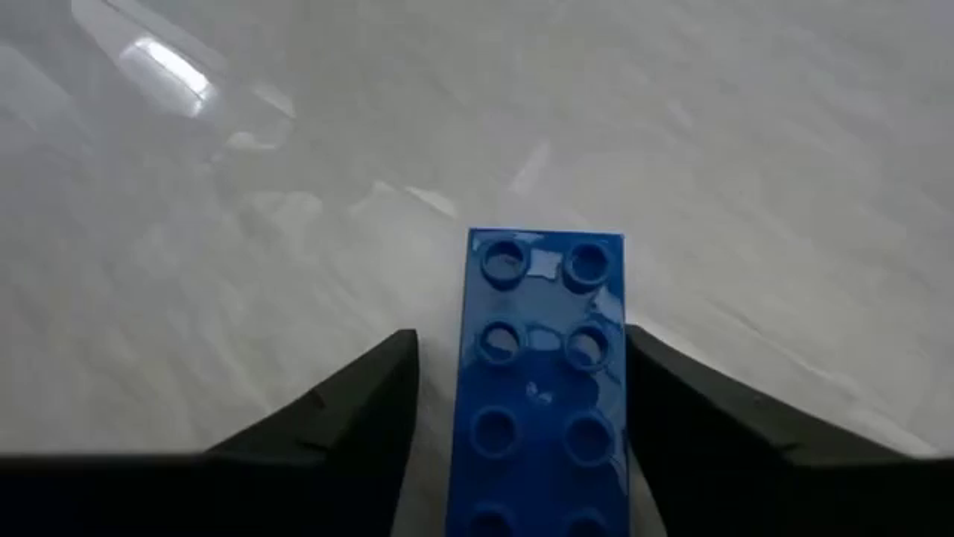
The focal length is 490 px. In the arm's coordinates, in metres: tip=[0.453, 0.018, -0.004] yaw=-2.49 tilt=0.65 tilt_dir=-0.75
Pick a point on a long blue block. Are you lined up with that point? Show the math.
Long blue block: pixel (540, 372)
Going straight down, the gripper lands at: (524, 351)
Error right in the picture ≈ 0.004 m
Error up in the picture ≈ -0.007 m
Picture right, in the arm's axes = (cos(yaw), sin(yaw)) = (cos(-2.49), sin(-2.49)) = (-0.795, -0.606)
Picture up, in the arm's axes = (-sin(yaw), cos(yaw)) = (0.606, -0.795)
Move = error right × picture right + error up × picture up = 0.004 × (-0.795, -0.606) + (-0.007) × (0.606, -0.795) = (-0.007, 0.003) m
Goal = tip + move = (0.453, 0.018) + (-0.007, 0.003) = (0.446, 0.021) m
Length of the move = √((-0.007)² + 0.003²) = 0.008 m
Lined up (within 0.02 m)? 0.008 < 0.02, so yes
